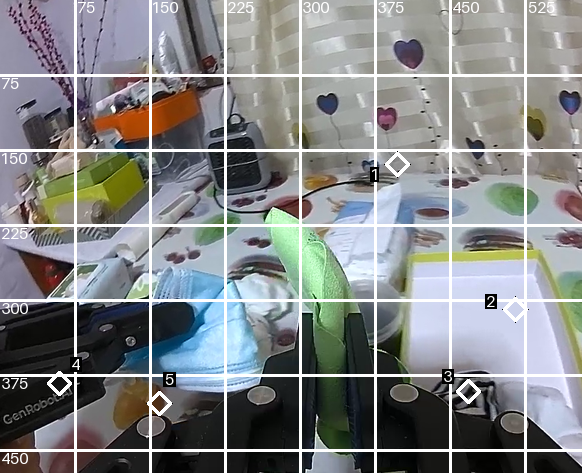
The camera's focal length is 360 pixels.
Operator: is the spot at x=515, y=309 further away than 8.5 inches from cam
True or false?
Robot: True.
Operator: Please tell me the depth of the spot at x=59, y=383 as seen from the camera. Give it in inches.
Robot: 4.1
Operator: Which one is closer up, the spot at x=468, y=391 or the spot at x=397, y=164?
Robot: spot at x=468, y=391
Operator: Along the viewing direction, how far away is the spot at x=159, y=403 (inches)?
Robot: 12.4
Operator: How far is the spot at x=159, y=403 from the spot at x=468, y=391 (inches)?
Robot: 11.2
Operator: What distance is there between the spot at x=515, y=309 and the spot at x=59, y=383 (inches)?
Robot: 14.6
